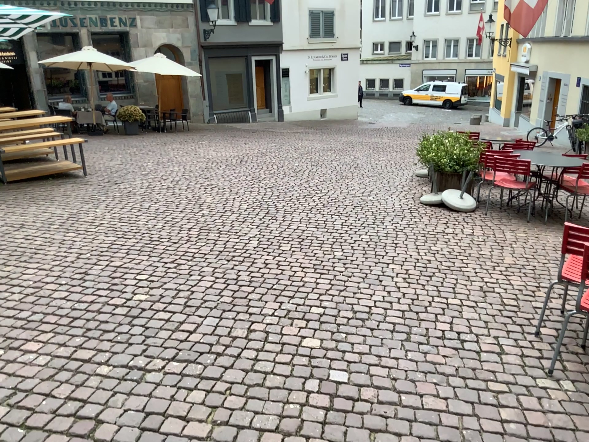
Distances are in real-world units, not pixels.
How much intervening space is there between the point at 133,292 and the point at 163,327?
2.10 ft

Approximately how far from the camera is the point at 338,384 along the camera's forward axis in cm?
250

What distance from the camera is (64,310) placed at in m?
3.27

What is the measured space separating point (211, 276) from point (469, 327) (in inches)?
78.1

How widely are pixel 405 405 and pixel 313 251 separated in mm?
2476

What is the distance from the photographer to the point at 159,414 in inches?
88.0

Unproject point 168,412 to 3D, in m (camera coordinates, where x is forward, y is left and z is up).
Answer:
(2.25, 0.56, -0.88)

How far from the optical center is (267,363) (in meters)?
2.69

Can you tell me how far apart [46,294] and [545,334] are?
3.41 metres

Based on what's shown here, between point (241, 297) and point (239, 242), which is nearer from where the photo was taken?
point (241, 297)

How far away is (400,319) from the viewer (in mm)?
3252

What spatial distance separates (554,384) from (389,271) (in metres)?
1.77

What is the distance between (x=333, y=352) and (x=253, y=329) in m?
0.55

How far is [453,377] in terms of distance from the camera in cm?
258

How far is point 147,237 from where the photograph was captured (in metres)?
5.00

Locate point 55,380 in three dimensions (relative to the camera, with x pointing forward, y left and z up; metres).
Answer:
(2.49, 1.20, -0.81)

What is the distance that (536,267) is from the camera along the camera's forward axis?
447cm

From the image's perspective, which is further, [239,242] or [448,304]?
[239,242]

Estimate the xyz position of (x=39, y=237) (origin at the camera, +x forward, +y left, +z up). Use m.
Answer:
(4.92, 2.53, -0.16)

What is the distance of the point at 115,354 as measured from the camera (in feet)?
8.99
